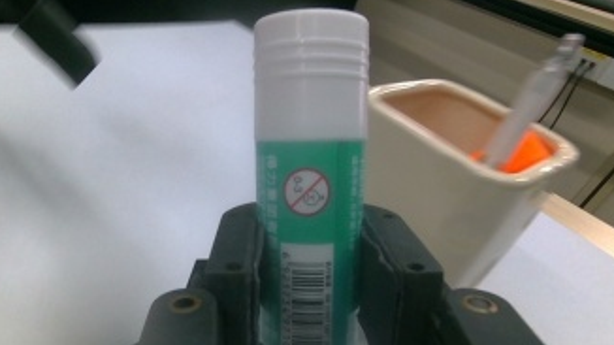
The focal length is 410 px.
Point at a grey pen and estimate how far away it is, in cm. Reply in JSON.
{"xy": [533, 100], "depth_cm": 16.7}
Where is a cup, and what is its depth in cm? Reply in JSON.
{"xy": [456, 189], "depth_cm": 15.4}
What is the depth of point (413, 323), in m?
0.07
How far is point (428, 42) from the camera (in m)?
1.46
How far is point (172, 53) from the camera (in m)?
0.45
